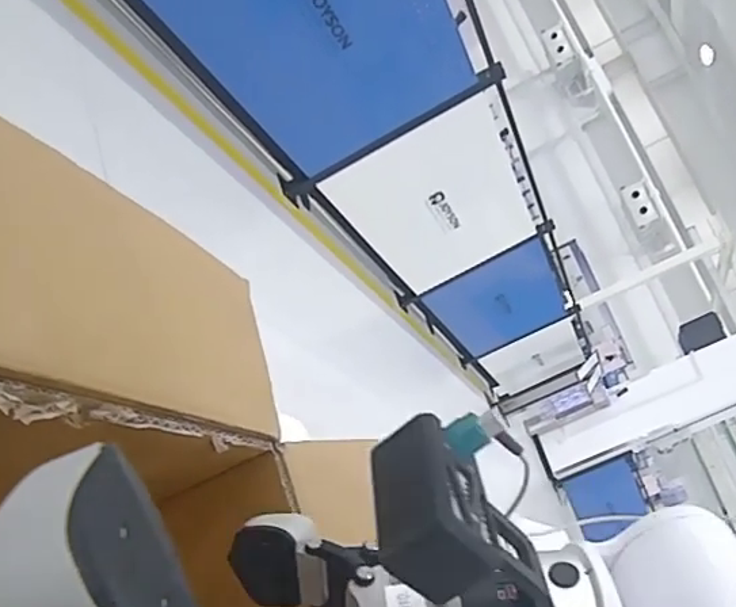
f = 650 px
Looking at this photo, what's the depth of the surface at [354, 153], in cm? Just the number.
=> 330.3
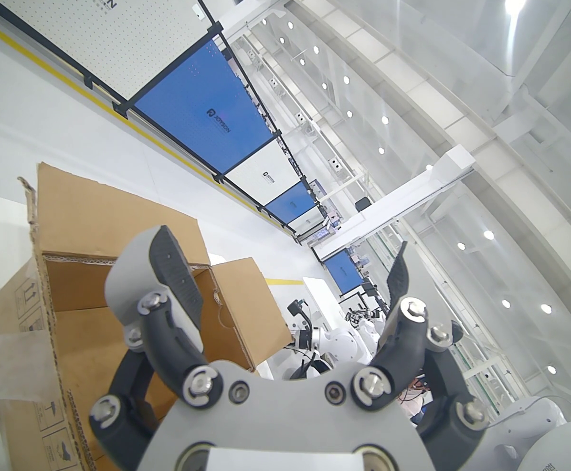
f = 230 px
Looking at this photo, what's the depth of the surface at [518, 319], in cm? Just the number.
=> 529.0
